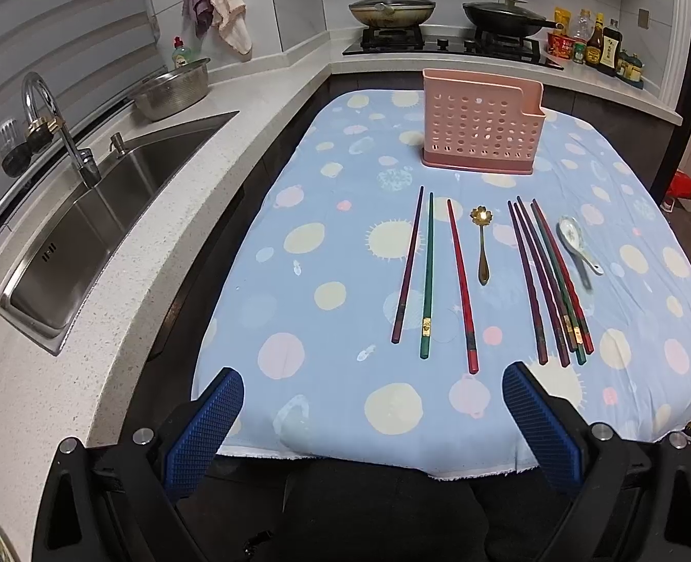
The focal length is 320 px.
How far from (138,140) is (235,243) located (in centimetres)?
57.0

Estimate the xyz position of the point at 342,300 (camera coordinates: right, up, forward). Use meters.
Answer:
(-0.003, -0.020, 0.323)

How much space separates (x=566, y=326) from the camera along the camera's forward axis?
0.260 m

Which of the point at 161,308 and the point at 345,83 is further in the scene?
the point at 345,83

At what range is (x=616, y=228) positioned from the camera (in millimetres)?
333

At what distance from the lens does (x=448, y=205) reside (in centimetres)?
39.3

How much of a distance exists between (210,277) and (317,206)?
6.75 inches

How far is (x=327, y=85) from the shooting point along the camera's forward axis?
2.739 feet

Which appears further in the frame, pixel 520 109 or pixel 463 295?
pixel 520 109

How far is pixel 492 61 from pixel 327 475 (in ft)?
3.514

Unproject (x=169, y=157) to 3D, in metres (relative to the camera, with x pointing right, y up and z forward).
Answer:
(-0.443, 0.299, 0.655)

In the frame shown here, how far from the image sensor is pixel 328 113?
0.644 m

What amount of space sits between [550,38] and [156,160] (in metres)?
1.535

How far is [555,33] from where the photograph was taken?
2.773 feet

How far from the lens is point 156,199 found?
397 millimetres

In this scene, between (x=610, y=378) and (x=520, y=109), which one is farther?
(x=520, y=109)

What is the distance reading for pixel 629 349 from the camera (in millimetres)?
228
